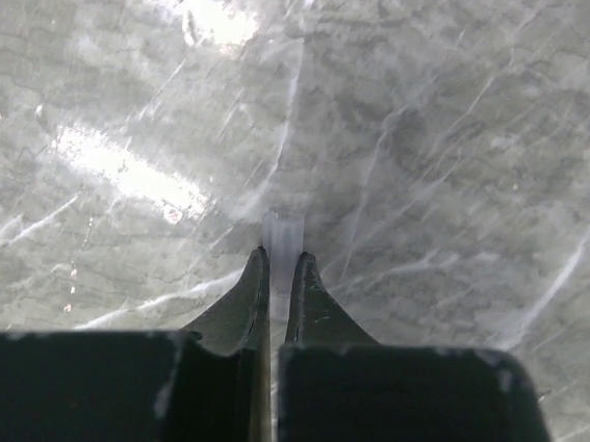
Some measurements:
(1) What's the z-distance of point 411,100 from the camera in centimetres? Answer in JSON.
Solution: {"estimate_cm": 13.4}
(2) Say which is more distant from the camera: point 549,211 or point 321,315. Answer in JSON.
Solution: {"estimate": "point 549,211"}
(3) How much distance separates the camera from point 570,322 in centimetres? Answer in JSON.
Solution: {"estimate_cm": 16.6}
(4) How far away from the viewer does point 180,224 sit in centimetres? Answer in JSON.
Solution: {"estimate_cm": 14.9}
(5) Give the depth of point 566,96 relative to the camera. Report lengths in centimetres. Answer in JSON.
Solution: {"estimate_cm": 13.3}
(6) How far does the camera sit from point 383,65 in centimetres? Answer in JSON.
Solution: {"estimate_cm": 13.0}
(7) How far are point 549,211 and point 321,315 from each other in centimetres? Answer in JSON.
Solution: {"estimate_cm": 11.1}
